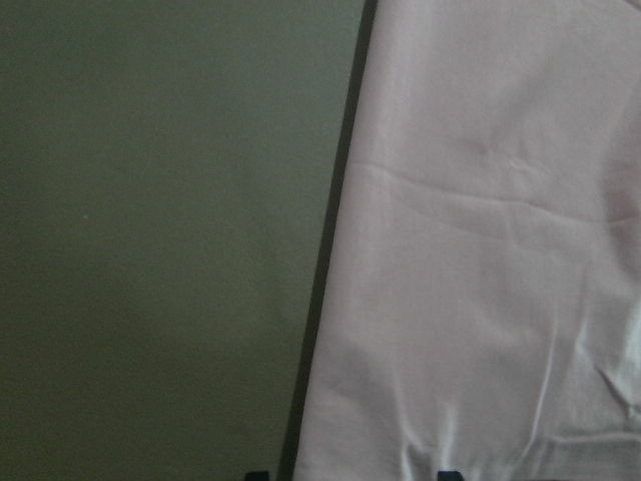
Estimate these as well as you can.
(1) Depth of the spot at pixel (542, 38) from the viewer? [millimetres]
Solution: 206 mm
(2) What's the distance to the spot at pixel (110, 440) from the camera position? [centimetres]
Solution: 14.4 cm
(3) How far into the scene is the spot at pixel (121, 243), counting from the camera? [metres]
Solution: 0.151 m
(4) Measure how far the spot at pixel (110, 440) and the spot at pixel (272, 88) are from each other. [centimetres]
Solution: 13.0 cm
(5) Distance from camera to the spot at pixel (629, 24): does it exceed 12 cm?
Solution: yes
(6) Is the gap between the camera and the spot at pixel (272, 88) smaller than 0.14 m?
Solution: no
